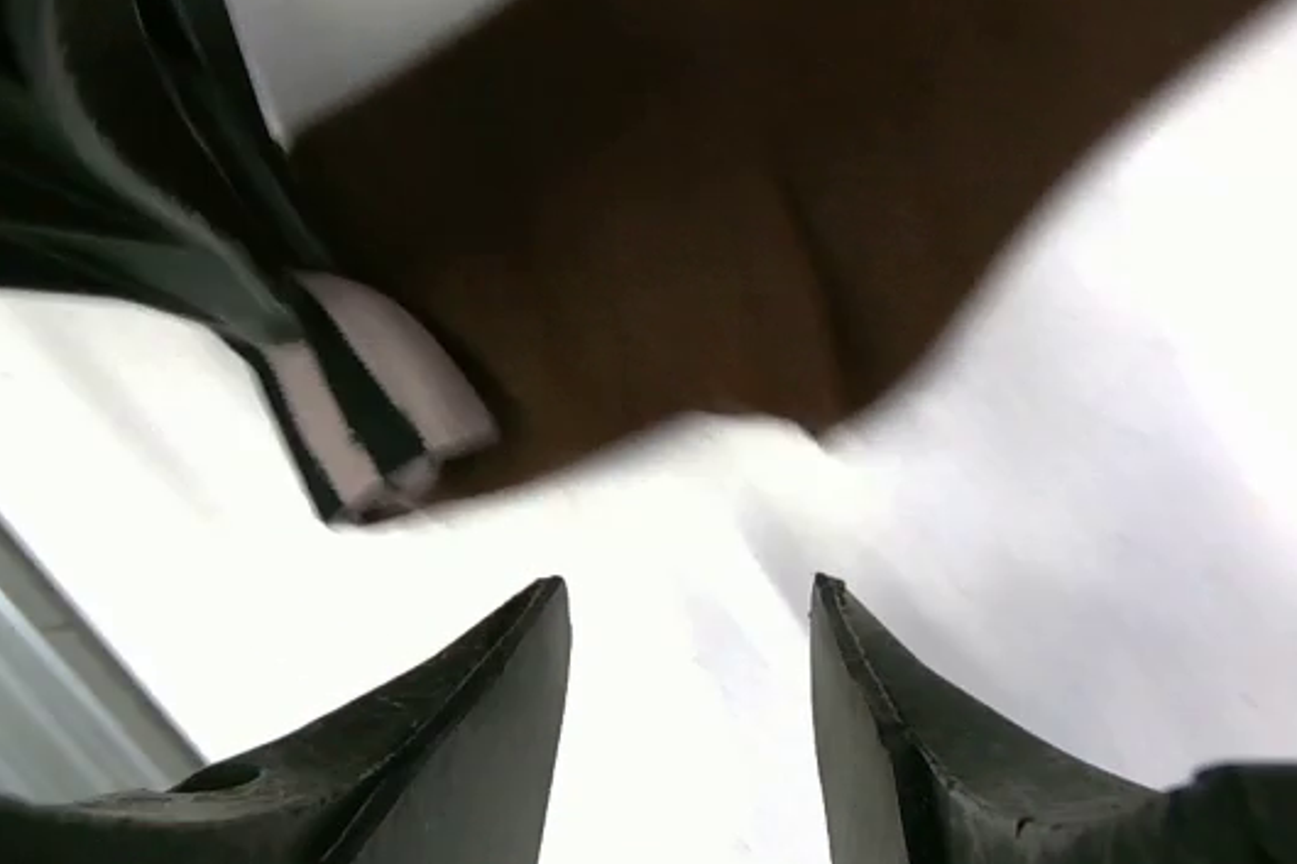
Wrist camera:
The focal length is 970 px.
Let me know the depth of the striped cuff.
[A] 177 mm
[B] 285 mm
[A]

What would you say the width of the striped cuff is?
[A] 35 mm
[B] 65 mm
[A]

